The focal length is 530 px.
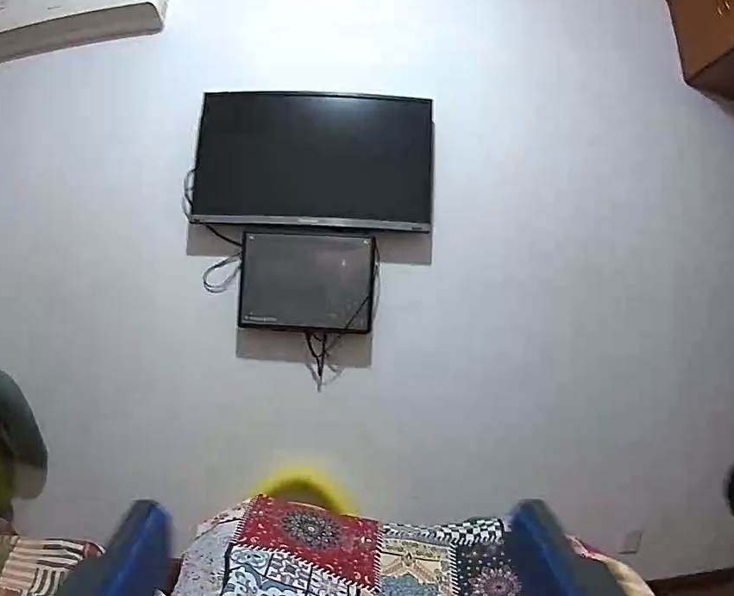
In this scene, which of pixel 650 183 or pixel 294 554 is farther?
pixel 650 183

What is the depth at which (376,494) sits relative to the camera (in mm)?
1592

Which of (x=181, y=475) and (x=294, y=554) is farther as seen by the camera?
(x=181, y=475)

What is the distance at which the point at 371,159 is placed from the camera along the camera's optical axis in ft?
5.17

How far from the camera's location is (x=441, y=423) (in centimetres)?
161.6

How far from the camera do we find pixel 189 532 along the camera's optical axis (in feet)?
5.08

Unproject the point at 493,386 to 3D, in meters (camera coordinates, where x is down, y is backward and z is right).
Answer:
(0.274, -1.631, 0.403)

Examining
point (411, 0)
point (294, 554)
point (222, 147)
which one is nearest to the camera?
point (294, 554)

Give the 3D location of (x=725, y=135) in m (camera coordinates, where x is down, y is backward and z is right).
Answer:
(-0.720, -1.756, 1.474)

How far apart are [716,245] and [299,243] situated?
1.54m

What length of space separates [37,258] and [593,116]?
2.00 meters

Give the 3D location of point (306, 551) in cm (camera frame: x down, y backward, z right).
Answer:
(40.8, -78.6, -9.6)

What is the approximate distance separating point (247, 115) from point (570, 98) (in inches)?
43.68

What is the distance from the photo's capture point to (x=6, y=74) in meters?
1.61

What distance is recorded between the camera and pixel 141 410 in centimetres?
156.0

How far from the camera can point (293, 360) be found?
160.1 centimetres

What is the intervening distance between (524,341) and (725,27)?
142.2cm

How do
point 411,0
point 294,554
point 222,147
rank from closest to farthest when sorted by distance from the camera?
point 294,554 → point 222,147 → point 411,0

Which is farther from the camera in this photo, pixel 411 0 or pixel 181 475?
pixel 411 0

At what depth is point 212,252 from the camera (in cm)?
160.7

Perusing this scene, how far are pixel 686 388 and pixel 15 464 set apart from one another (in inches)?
95.88

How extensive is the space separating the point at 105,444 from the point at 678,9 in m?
2.76

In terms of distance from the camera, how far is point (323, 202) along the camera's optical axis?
155.8 cm
